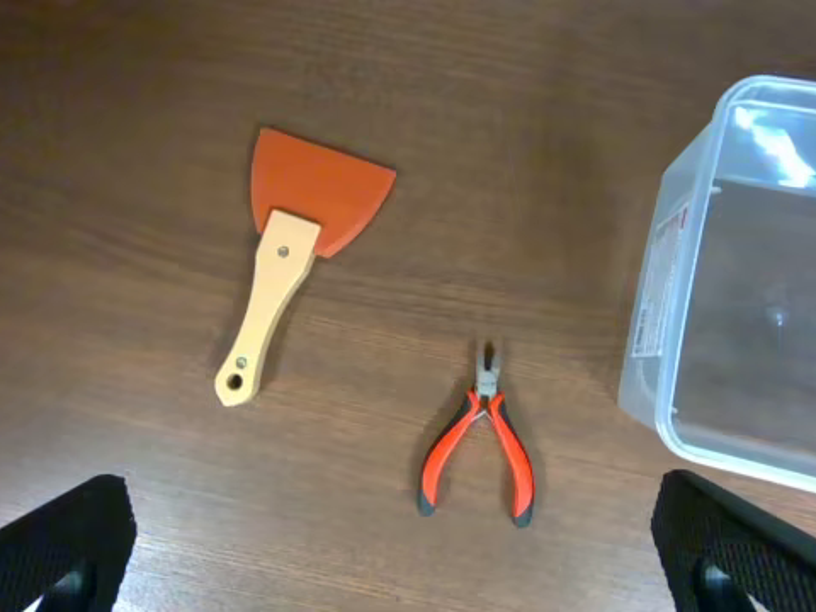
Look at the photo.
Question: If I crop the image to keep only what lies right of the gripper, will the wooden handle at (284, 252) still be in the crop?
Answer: no

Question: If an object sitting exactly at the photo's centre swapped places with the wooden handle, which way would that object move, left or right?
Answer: left

